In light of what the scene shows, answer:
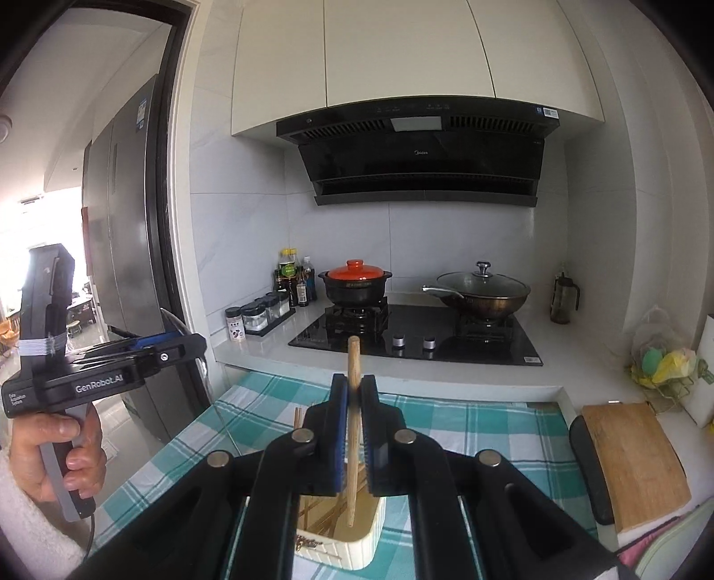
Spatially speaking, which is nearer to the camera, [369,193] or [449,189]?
[449,189]

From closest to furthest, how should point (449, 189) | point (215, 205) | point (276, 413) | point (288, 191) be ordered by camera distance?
point (276, 413)
point (215, 205)
point (449, 189)
point (288, 191)

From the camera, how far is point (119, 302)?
0.936 meters

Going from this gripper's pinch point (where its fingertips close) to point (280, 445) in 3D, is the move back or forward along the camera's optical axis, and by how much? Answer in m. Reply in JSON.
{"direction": "back", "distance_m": 0.055}

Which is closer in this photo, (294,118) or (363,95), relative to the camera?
(363,95)

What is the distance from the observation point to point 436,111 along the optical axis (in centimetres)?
59.3

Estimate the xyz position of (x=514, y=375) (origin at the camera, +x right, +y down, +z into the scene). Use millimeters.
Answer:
(406, 168, 583)

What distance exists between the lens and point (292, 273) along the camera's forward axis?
3.772ft

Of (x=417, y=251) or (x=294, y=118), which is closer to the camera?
(x=294, y=118)

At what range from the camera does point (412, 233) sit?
3.547 ft

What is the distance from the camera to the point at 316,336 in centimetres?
86.8

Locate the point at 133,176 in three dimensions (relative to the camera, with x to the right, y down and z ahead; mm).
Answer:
(-789, -475, 666)

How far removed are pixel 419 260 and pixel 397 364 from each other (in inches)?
22.00

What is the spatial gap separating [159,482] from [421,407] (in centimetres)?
60.6

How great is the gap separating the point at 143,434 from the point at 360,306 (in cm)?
177.1

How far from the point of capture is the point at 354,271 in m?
0.897

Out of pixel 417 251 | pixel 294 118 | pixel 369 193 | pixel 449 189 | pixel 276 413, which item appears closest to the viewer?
pixel 276 413

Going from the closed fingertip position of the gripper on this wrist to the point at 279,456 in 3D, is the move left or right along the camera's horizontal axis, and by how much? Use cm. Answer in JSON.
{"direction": "left", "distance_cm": 2.2}

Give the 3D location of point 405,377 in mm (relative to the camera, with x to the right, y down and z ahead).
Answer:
(129, 165, 635)

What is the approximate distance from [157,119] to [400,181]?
88.5 centimetres

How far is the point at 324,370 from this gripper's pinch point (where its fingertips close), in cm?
58.1

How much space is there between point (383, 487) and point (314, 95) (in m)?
0.928

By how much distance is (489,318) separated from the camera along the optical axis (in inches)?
28.68

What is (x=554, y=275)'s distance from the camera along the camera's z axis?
3.016ft

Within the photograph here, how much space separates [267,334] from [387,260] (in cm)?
58.1

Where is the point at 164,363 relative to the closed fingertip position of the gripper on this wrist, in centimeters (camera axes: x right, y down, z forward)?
(-12.9, 0.1, 2.4)

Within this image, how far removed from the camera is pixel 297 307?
3.842 feet
